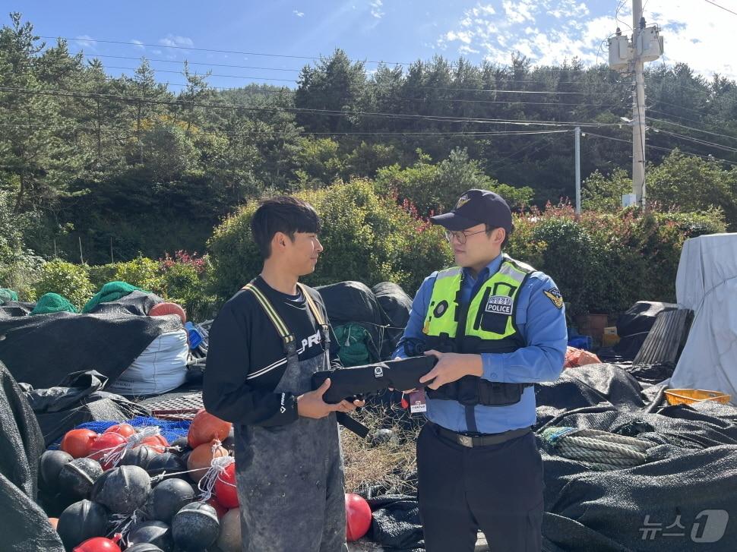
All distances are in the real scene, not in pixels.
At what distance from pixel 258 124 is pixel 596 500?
3586cm

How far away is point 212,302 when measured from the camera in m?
10.6

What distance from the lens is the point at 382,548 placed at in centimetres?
393

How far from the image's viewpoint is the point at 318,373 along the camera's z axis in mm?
2312

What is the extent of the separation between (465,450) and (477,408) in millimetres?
171

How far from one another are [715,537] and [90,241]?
99.4 ft

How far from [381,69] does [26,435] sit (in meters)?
45.5

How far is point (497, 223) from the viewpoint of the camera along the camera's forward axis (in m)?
2.56

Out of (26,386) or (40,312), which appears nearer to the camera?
(26,386)

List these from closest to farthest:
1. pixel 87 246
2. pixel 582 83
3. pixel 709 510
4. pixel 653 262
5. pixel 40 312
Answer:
1. pixel 709 510
2. pixel 40 312
3. pixel 653 262
4. pixel 87 246
5. pixel 582 83

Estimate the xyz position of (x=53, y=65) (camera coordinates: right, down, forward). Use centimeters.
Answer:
(-1707, -1141, 3334)

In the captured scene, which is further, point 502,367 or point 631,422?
point 631,422

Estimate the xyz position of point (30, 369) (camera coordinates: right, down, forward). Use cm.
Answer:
(-351, 97, 640)

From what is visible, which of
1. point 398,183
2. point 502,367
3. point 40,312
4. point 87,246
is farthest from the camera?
point 87,246

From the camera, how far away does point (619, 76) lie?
48.3m

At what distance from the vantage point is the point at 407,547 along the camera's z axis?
12.8 ft

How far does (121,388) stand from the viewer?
681 centimetres

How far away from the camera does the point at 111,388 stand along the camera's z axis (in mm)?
6766

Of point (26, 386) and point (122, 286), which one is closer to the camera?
point (26, 386)

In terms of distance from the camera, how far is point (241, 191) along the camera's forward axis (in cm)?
3325

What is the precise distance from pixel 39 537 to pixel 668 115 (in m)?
53.1

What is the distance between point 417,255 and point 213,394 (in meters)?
8.11

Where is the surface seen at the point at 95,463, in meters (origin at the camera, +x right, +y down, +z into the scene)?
(-1.78, 1.22, 4.00)
